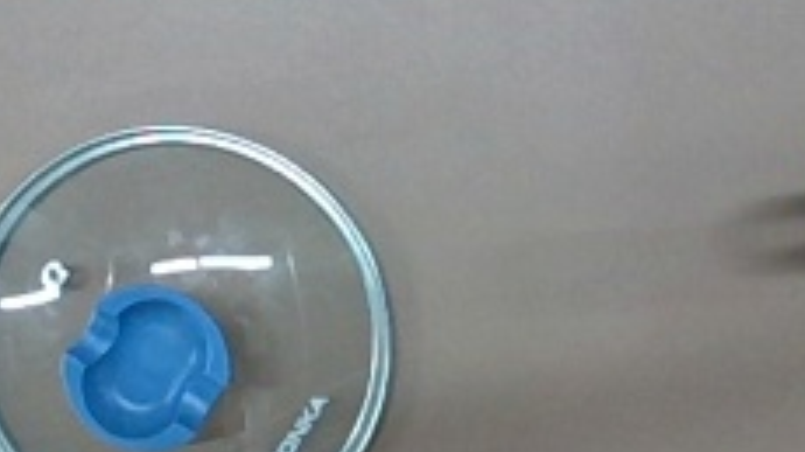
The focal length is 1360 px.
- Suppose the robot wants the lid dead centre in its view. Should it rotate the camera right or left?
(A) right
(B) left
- B
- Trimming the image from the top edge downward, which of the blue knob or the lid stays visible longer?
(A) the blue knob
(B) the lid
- A
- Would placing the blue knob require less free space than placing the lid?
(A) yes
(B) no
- A
